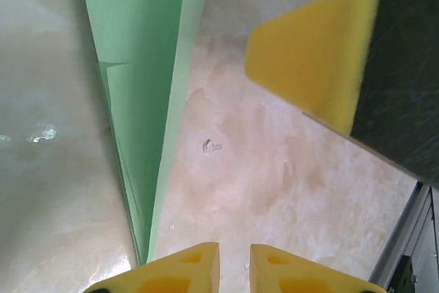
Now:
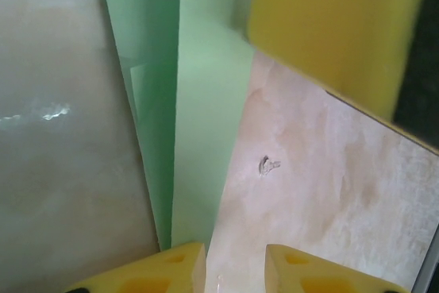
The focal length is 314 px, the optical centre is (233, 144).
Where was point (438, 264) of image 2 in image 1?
[402, 256]
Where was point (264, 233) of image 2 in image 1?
[210, 200]
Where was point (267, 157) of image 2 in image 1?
[209, 140]
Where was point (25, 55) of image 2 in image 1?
[28, 61]
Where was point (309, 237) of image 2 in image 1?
[254, 210]
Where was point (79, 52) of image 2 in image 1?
[63, 59]
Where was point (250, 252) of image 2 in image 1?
[197, 213]
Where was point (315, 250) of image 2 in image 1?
[260, 221]
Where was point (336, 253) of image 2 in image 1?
[282, 227]
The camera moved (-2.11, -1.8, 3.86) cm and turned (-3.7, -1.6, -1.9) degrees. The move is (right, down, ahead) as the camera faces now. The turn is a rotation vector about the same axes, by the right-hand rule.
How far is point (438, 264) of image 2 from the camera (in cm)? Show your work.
In image 1: (402, 256)
Lens distortion: small
Corrected for the turn = (402, 256) rotated by (3.7, 1.6, 1.9) degrees = (406, 241)
Parallax in x = 406 − 438 = -32 px
Pixels from centre = 406 − 233 = 173 px
Depth = (focal length × move right − pixels from centre × move ahead) ÷ parallax = (314 × (-2.11) − 173 × 3.86) ÷ (-32) = (-662.54 − 667.78) ÷ (-32) = -1330.32 ÷ (-32) = 41.6 cm
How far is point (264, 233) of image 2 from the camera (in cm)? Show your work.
In image 1: (210, 200)
Lens distortion: small
Corrected for the turn = (210, 200) rotated by (3.7, 1.6, 1.9) degrees = (217, 179)
Parallax in y = 179 − 233 = -54 px
Pixels from centre = 179 − 144 = 35 px
Depth = (focal length × move down − pixels from centre × move ahead) ÷ parallax = (314 × (-1.8) − 35 × 3.86) ÷ (-54) = (-565.2 − 135.1) ÷ (-54) = -700.3 ÷ (-54) = 13.0 cm
